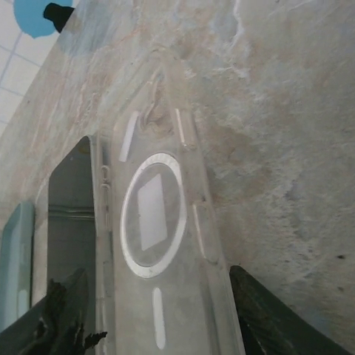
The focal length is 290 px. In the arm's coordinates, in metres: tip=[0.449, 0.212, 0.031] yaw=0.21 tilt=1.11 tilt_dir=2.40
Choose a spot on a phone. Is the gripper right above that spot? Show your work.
Phone: pixel (69, 222)
Going straight down, the gripper lands at: (201, 284)
Error right in the image ≈ -0.103 m
Error up in the image ≈ 0.039 m
Image right, in the arm's axes = (cos(yaw), sin(yaw)) = (cos(0.21), sin(0.21)) = (0.978, 0.208)
Image up, in the arm's axes = (-sin(yaw), cos(yaw)) = (-0.208, 0.978)
Move = error right · image right + error up · image up = -0.103 · (0.978, 0.208) + 0.039 · (-0.208, 0.978) = (-0.109, 0.017) m
Goal = tip + move = (0.449, 0.212) + (-0.109, 0.017) = (0.340, 0.229) m
Distance to move = √((-0.109)² + 0.017²) = 0.110 m
Lined up (within 0.02 m)? 0.110 ≥ 0.02, so no
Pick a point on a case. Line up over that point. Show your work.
Case: pixel (157, 222)
Going straight down, the gripper lands at: (201, 284)
Error right in the image ≈ -0.024 m
Error up in the image ≈ 0.028 m
Image right, in the arm's axes = (cos(yaw), sin(yaw)) = (cos(0.21), sin(0.21)) = (0.978, 0.208)
Image up, in the arm's axes = (-sin(yaw), cos(yaw)) = (-0.208, 0.978)
Move = error right · image right + error up · image up = -0.024 · (0.978, 0.208) + 0.028 · (-0.208, 0.978) = (-0.029, 0.022) m
Goal = tip + move = (0.449, 0.212) + (-0.029, 0.022) = (0.420, 0.234) m
Distance to move = √((-0.029)² + 0.022²) = 0.036 m
Lined up before the move (within 0.02 m)? 0.036 ≥ 0.02, so no
